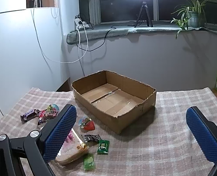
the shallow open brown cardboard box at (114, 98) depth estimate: 0.469m
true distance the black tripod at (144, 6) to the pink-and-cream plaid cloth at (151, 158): 0.811m
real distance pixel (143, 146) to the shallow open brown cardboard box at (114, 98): 0.220m
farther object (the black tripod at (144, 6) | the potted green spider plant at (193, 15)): the black tripod
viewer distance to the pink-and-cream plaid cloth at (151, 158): 0.249m
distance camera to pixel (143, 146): 0.284m
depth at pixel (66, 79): 0.949m
